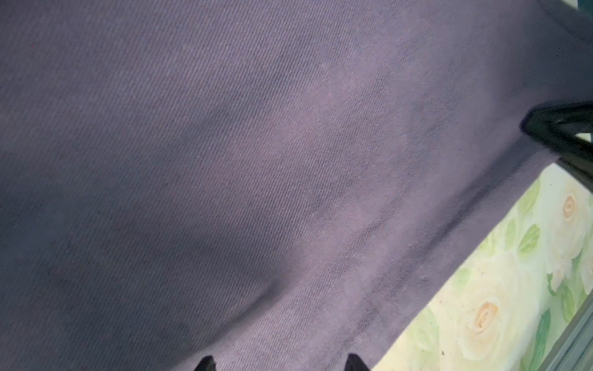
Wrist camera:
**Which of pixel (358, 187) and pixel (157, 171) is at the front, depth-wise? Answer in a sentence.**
Between pixel (358, 187) and pixel (157, 171), the one that comes first in depth is pixel (157, 171).

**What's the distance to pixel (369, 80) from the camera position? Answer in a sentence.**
Seen from the camera, pixel (369, 80) lies at a depth of 13 centimeters.

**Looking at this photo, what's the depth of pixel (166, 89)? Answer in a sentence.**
The z-distance from the camera to pixel (166, 89) is 10 centimeters.

